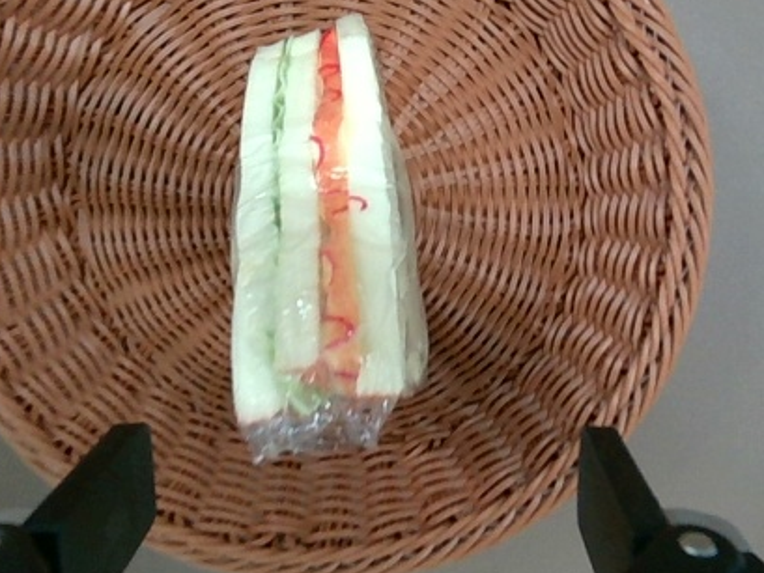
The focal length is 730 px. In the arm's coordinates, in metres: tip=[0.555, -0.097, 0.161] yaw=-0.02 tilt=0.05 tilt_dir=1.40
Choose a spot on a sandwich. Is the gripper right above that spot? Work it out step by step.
Sandwich: at (325, 243)
Spot straight below the gripper: (379, 383)
Offset right in the image ≈ -0.016 m
Offset up in the image ≈ 0.035 m
Image right, in the arm's axes = (cos(yaw), sin(yaw)) = (cos(-0.02), sin(-0.02)) = (1.000, -0.020)
Image up, in the arm's axes = (-sin(yaw), cos(yaw)) = (0.020, 1.000)
Move = offset right × image right + offset up × image up = -0.016 × (1.000, -0.020) + 0.035 × (0.020, 1.000) = (-0.015, 0.035) m
New position = tip + move = (0.555, -0.097) + (-0.015, 0.035) = (0.540, -0.062) m
Length of the move = √((-0.015)² + 0.035²) = 0.038 m
Lined up (within 0.02 m)? 0.038 ≥ 0.02, so no
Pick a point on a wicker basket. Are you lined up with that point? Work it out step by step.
Wicker basket: at (572, 28)
Spot straight below the gripper: (379, 383)
Offset right in the image ≈ 0.071 m
Offset up in the image ≈ 0.104 m
Image right, in the arm's axes = (cos(yaw), sin(yaw)) = (cos(-0.02), sin(-0.02)) = (1.000, -0.020)
Image up, in the arm's axes = (-sin(yaw), cos(yaw)) = (0.020, 1.000)
Move = offset right × image right + offset up × image up = 0.071 × (1.000, -0.020) + 0.104 × (0.020, 1.000) = (0.073, 0.103) m
New position = tip + move = (0.555, -0.097) + (0.073, 0.103) = (0.628, 0.006) m
Length of the move = √(0.073² + 0.103²) = 0.126 m
Lined up (within 0.02 m)? 0.126 ≥ 0.02, so no
